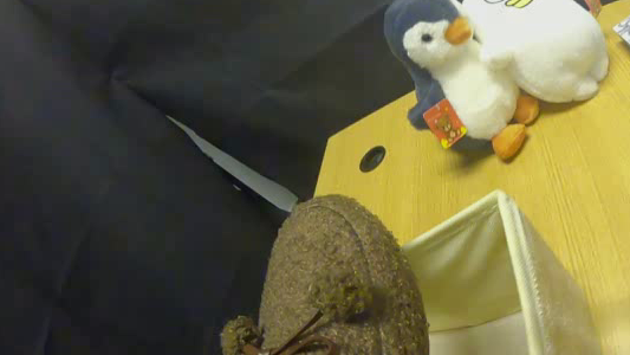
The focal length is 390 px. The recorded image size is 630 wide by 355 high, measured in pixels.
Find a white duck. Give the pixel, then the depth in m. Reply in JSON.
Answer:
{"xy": [539, 39], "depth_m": 0.336}

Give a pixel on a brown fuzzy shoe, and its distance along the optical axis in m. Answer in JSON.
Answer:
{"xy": [333, 310], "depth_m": 0.123}

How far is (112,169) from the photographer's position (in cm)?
84.6

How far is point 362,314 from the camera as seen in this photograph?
0.402ft

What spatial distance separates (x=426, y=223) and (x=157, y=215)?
67.8 cm

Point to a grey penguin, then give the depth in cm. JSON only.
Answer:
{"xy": [453, 73], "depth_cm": 38.8}

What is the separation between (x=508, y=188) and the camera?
0.39 m

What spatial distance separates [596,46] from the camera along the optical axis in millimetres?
326

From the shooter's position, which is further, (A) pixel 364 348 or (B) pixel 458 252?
(B) pixel 458 252

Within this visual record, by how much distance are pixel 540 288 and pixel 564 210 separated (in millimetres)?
222

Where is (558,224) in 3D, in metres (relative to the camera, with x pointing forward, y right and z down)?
(0.312, 0.228, 0.047)

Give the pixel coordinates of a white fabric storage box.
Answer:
(517, 297)

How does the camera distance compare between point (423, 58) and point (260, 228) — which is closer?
point (423, 58)

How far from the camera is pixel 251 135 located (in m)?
0.98

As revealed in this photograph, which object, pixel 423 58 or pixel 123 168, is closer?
pixel 423 58

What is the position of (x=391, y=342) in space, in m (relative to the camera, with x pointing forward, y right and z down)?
(0.115, 0.024, 0.062)

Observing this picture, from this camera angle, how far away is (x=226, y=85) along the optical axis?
34.82 inches

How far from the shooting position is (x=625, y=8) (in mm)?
399

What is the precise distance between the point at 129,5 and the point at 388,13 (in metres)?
0.70

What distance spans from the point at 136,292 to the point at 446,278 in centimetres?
77.4

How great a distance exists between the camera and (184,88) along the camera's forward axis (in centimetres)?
90.9
